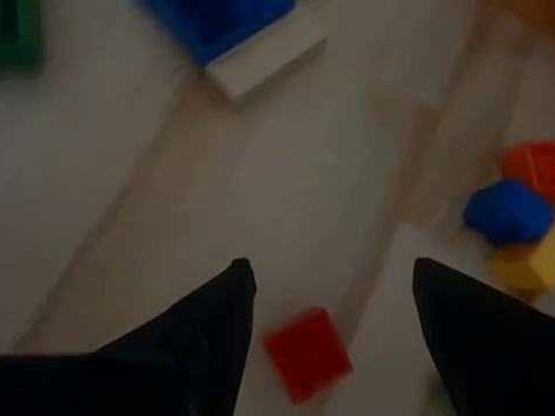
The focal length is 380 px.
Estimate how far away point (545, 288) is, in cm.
19.5
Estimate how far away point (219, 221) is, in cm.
19.2
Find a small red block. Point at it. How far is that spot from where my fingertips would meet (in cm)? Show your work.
Where the fingertips would meet: pixel (337, 276), depth ≈ 11.0 cm
Small red block: pixel (309, 355), depth ≈ 17.0 cm
Ahead = object depth - fingertip depth = 17.0 - 11.0 = 6.0 cm
Right of the fingertips ≈ -0.7 cm
Down from the fingertips ≈ 4.6 cm
Total distance = sqrt(ahead^2 + right^2 + down^2) = sqrt(6.0^2 + (-0.7)^2 + 4.6^2) = 7.6 cm
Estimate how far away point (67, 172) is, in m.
0.181
